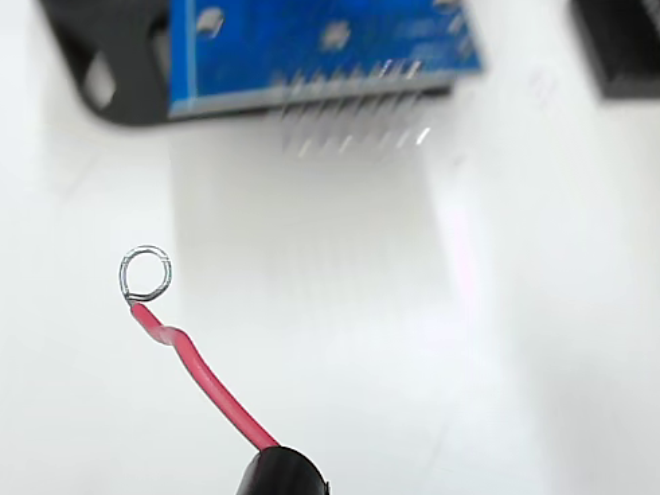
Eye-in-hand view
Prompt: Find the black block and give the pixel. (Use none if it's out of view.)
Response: column 636, row 43

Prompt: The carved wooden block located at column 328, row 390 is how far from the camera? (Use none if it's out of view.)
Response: none

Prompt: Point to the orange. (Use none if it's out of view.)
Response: none

